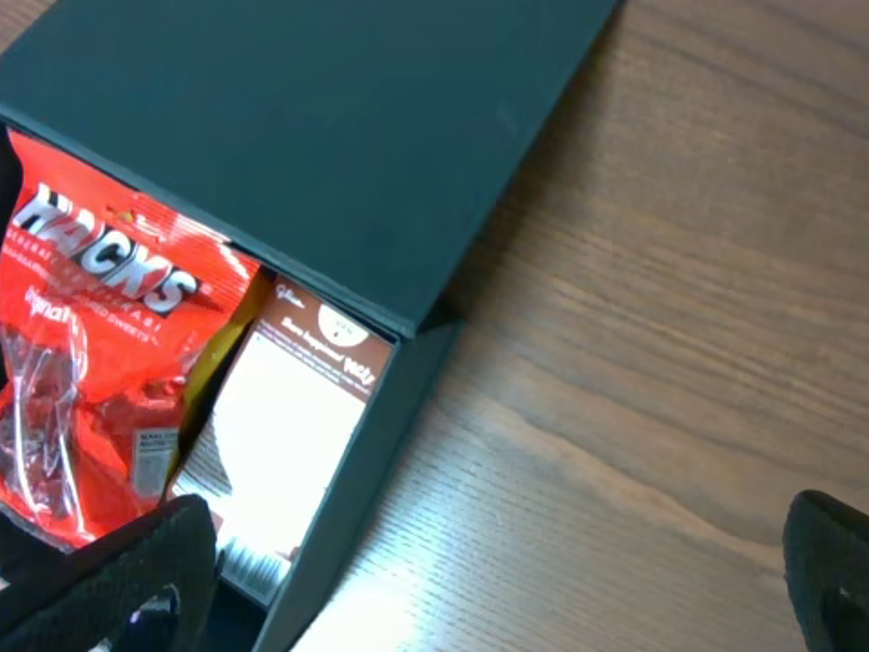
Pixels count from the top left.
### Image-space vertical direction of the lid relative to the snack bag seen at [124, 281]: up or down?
up

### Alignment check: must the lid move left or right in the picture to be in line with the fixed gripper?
right

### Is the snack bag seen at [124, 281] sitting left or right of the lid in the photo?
left

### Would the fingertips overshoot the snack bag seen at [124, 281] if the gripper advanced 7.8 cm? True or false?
false

